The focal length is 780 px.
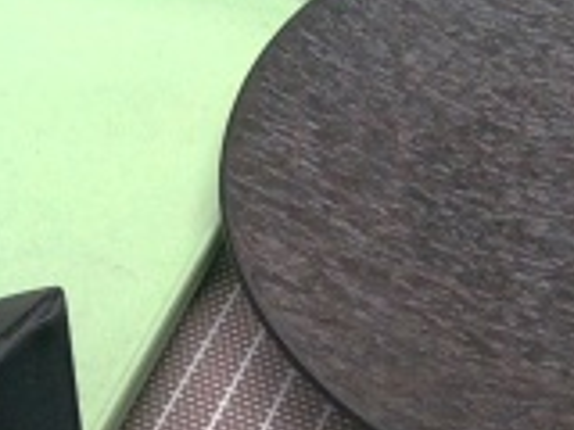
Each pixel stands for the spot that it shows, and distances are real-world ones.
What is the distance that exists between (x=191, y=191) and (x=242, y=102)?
32 millimetres

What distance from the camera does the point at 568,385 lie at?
0.17 m

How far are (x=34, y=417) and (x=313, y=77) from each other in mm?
169

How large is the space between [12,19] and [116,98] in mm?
66

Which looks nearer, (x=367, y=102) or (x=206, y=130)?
(x=367, y=102)

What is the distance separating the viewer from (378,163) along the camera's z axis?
0.714 feet

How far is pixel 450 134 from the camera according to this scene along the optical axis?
8.80 inches

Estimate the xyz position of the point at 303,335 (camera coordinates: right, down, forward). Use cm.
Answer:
(0.4, 2.8, 18.0)

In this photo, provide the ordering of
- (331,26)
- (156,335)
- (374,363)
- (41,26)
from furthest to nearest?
1. (41,26)
2. (331,26)
3. (156,335)
4. (374,363)

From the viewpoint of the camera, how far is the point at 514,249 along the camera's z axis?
0.20 meters

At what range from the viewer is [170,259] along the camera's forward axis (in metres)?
0.23

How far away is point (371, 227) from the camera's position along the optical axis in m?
0.20

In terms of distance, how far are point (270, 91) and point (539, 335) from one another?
10.4 centimetres

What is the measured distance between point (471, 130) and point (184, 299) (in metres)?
0.09

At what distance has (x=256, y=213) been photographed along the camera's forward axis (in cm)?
20.4

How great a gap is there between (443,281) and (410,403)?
37mm

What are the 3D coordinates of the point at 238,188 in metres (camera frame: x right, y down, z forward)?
(-0.012, -0.007, 0.209)

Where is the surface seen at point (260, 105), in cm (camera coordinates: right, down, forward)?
(-0.7, -3.1, 22.7)

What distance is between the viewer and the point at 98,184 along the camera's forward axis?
9.79 inches

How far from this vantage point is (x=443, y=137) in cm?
22.3

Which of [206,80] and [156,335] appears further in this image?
[206,80]

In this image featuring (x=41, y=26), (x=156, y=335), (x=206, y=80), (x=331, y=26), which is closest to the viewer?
(x=156, y=335)

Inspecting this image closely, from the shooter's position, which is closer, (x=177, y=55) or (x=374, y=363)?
(x=374, y=363)
